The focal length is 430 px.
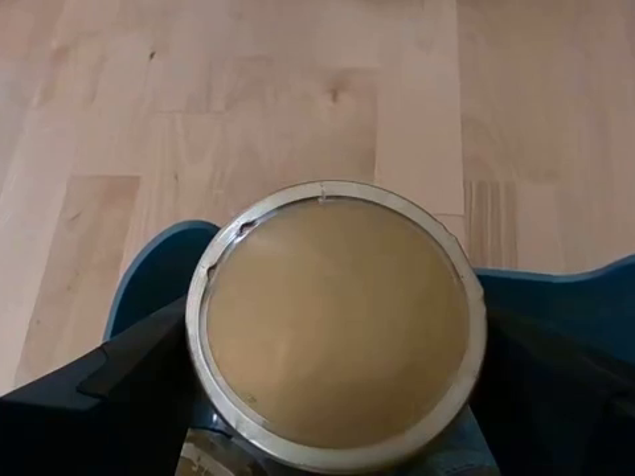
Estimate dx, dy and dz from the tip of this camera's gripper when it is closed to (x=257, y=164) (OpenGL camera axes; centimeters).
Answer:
(-3.7, 6.4, -14.3)

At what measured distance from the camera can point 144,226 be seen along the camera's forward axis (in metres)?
0.243

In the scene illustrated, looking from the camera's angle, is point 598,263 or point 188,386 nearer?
point 188,386

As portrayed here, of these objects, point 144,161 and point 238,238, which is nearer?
point 238,238

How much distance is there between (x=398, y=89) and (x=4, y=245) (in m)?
0.258

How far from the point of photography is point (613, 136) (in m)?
0.247

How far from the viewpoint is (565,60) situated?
266 millimetres

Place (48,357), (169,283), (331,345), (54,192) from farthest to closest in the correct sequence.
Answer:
1. (54,192)
2. (48,357)
3. (169,283)
4. (331,345)

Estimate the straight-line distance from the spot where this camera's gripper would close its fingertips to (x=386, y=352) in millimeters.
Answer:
29

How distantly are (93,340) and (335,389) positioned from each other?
0.191 m

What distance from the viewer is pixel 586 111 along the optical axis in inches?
9.98

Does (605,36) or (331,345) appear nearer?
(331,345)

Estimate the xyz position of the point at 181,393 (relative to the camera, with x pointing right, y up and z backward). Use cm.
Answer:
(-2.8, -3.2, -8.5)

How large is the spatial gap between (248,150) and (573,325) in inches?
7.30

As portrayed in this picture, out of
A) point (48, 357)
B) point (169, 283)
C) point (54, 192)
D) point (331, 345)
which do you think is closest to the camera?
point (331, 345)

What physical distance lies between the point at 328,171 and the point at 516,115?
0.112 metres

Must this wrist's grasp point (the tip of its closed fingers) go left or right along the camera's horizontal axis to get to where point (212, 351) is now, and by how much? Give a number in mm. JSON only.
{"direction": "left", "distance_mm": 21}

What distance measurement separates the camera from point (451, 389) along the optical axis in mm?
80

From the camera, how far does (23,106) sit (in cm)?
27.9

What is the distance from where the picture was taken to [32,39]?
30.0cm

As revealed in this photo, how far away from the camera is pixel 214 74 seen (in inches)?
10.91

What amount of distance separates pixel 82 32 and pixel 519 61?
297 millimetres

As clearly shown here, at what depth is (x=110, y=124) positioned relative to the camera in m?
0.269

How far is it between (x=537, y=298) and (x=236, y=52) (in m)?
0.231

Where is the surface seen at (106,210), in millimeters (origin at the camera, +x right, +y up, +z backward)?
(-128, 16, -248)

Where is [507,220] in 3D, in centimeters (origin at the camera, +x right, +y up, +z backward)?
(9.9, 0.9, -23.4)

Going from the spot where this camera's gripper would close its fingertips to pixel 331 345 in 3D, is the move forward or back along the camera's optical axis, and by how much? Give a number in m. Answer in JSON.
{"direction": "back", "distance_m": 0.026}
